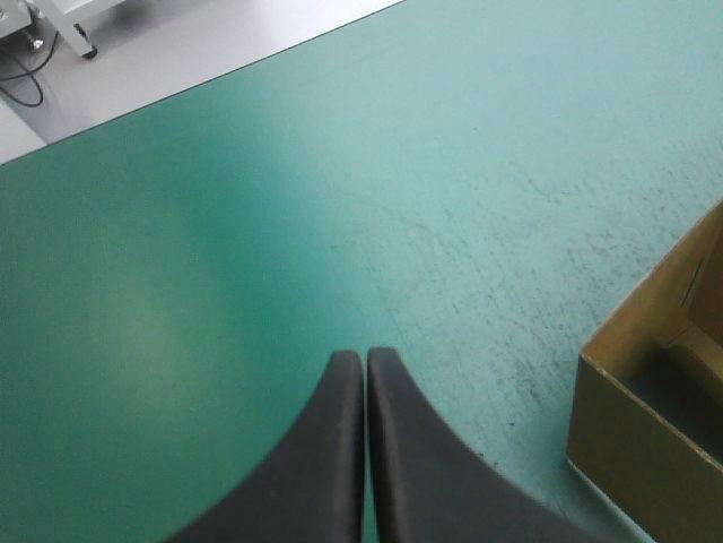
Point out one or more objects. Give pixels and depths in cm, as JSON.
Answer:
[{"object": "box", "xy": [644, 442], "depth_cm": 25.4}]

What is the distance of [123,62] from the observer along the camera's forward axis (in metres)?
1.503

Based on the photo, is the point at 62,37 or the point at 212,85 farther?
the point at 62,37

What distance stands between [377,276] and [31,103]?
4.645ft

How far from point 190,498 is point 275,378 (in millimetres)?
102

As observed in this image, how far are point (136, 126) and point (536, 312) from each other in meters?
0.428

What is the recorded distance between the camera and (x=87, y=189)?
1.803 feet

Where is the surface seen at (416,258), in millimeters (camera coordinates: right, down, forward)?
(49, 12, 462)

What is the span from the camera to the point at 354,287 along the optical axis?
0.460m

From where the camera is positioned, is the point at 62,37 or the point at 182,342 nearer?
the point at 182,342

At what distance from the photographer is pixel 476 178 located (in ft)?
1.587

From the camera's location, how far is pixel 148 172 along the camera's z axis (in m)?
0.546

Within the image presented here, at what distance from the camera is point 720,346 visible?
1.282 feet

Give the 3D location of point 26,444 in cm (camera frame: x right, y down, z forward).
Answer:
(-26.2, 15.9, 44.9)

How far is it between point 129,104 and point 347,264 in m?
1.185

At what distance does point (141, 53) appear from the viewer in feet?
4.943

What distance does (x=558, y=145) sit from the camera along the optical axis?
0.484m
